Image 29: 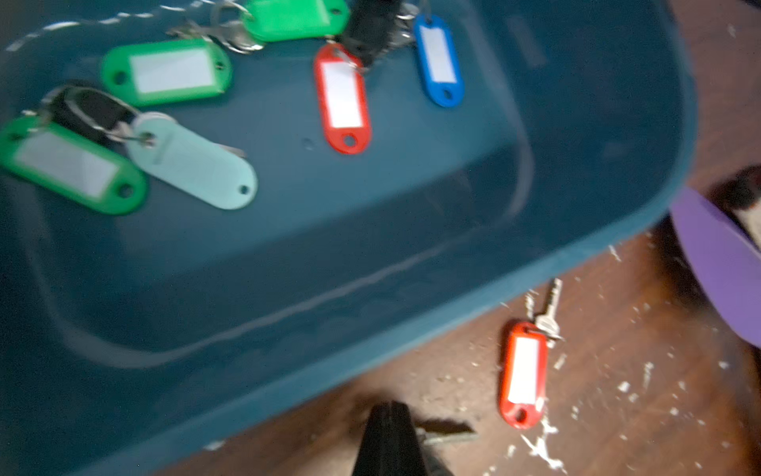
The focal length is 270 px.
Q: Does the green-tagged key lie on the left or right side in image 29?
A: Left.
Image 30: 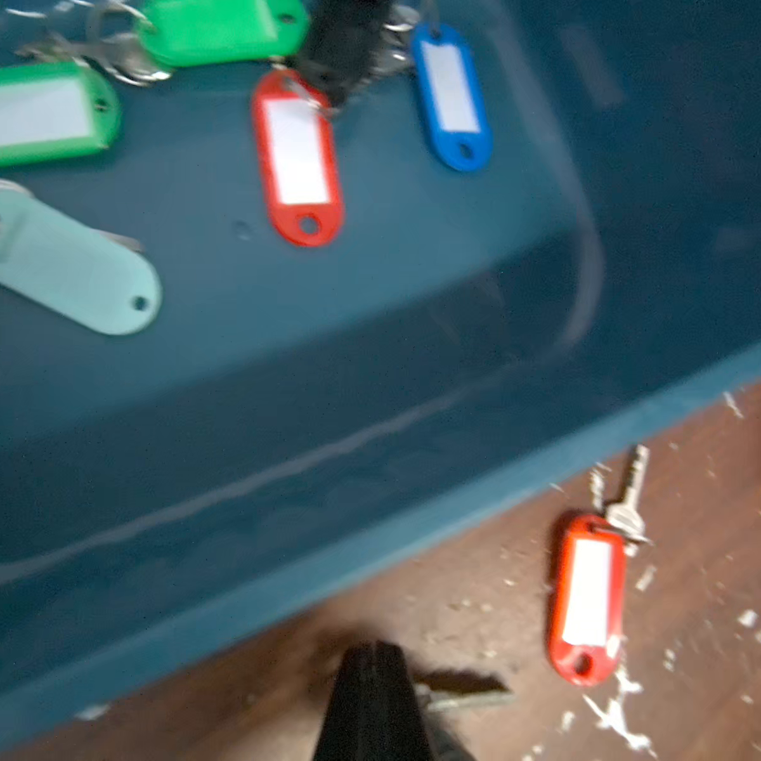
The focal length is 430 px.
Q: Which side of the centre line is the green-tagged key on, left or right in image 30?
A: Left.
